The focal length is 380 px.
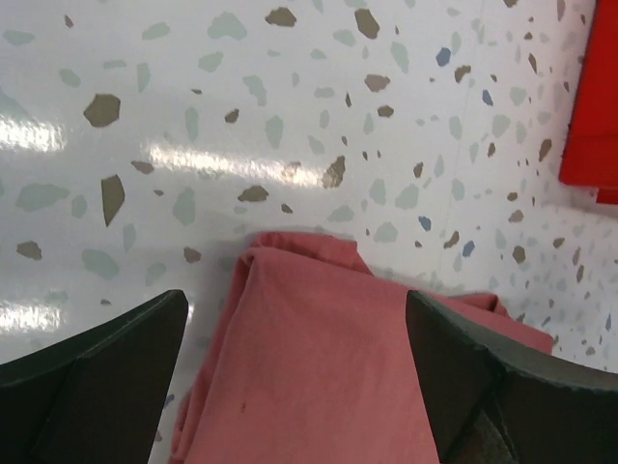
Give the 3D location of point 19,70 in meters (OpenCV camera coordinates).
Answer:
(-0.138, -0.077, 0.174)

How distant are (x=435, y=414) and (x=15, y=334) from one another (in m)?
0.203

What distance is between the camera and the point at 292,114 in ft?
0.777

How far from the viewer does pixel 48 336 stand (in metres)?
0.195

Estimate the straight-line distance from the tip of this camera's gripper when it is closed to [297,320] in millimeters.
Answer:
90

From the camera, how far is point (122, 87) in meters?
0.194

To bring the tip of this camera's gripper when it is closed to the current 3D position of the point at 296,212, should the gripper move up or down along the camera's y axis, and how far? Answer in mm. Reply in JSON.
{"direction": "up", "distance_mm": 39}

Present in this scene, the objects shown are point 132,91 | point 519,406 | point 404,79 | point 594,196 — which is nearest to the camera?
point 519,406

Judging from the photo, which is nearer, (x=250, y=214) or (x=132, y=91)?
(x=132, y=91)

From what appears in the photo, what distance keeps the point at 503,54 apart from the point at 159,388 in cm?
34.5

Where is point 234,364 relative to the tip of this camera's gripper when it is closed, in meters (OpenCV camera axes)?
(-0.040, 0.052, 0.073)

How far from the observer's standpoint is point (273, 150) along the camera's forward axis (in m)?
0.235

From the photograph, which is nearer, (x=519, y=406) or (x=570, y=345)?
(x=519, y=406)

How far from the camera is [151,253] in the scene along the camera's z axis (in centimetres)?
21.2

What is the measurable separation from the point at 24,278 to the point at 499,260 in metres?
0.355

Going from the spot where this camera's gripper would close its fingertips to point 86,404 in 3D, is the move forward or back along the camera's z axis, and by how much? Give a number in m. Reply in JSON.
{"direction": "back", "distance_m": 0.067}

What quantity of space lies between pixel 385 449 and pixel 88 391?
269 millimetres

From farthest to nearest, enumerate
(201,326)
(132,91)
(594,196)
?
(594,196) → (201,326) → (132,91)

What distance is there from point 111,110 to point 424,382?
194 millimetres

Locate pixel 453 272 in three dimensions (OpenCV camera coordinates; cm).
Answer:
(11.8, 3.2, 32.1)

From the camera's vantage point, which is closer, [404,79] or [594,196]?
[404,79]

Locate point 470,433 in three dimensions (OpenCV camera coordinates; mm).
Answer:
(37, 47, 88)

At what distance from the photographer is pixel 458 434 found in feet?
0.316

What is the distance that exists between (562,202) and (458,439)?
36.3 centimetres

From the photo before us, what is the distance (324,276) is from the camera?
23.6 centimetres

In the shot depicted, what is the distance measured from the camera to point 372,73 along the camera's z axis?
0.846 ft

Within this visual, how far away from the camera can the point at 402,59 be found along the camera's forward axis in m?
0.267
